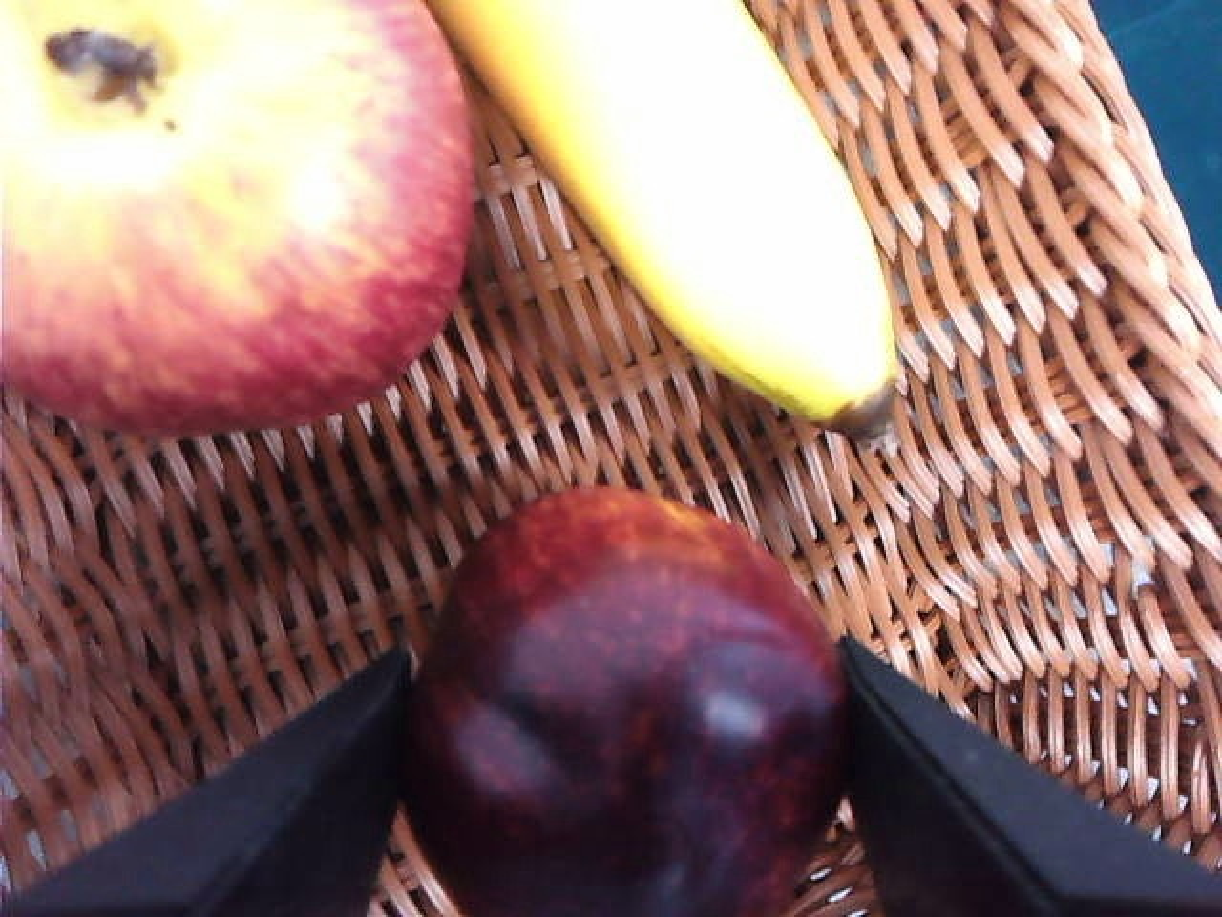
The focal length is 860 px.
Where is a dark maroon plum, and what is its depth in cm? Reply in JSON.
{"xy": [623, 705], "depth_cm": 9.3}
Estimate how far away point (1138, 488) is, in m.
0.127
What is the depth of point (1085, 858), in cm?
7.1
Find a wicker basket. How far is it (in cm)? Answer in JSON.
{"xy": [1032, 476], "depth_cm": 14.0}
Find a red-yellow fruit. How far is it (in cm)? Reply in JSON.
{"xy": [210, 190], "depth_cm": 8.8}
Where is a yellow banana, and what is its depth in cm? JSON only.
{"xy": [688, 211], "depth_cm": 12.4}
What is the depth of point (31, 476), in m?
0.136
